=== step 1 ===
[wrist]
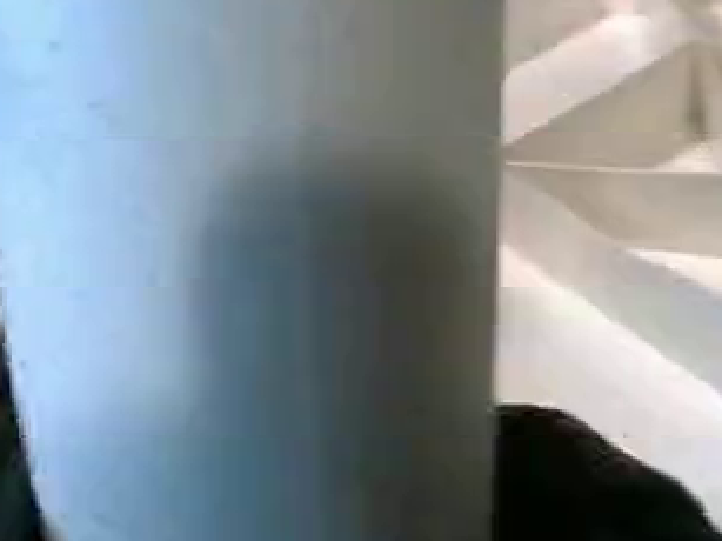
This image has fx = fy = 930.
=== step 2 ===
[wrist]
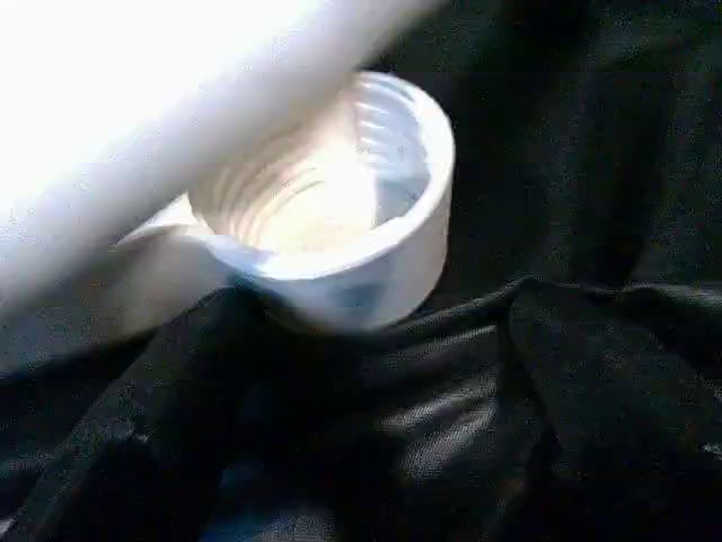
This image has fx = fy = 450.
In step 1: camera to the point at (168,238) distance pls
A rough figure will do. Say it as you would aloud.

six centimetres

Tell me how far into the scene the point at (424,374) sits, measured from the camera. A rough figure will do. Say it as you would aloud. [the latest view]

eleven centimetres

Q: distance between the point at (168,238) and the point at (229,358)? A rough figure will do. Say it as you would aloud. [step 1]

one centimetre

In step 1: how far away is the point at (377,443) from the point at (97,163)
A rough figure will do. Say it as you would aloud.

three centimetres

